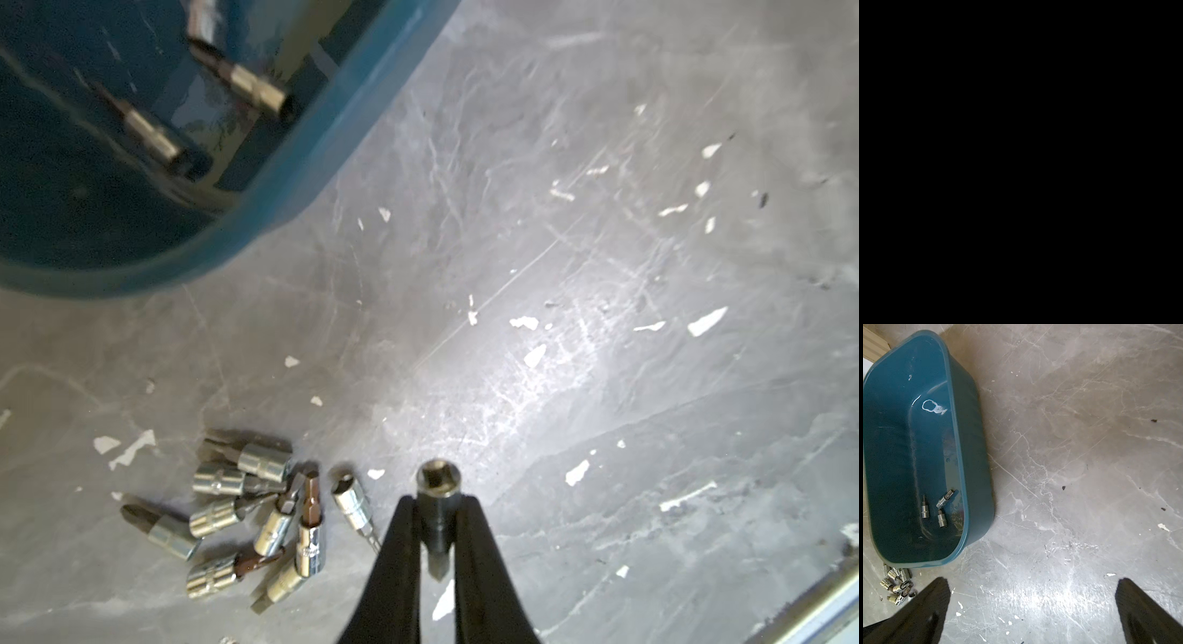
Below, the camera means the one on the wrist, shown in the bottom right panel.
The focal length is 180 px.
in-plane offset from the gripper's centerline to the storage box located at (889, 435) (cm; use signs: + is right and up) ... [-21, +3]
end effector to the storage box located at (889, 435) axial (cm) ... 21
